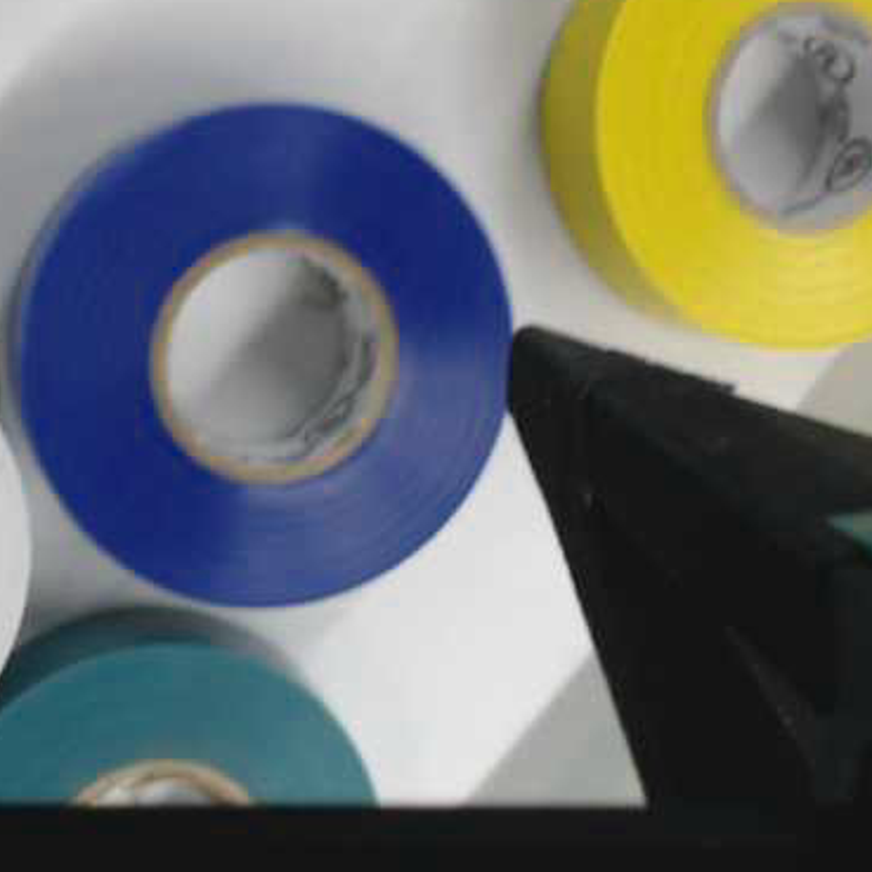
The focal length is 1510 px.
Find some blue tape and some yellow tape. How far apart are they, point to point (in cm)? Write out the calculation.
Blue tape: at (235, 173), depth ≈ 22.1 cm
Yellow tape: at (655, 209), depth ≈ 23.6 cm
Difference in the image plane ≈ 6.6 cm
Depth difference = 23.6 − 22.1 = 1.5 cm
Total distance = √(difference in the image plane² + depth difference²) = √(6.6² + 1.5²) = 6.8 cm
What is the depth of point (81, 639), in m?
0.231
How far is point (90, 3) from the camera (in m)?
0.233
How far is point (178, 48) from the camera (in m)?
0.236
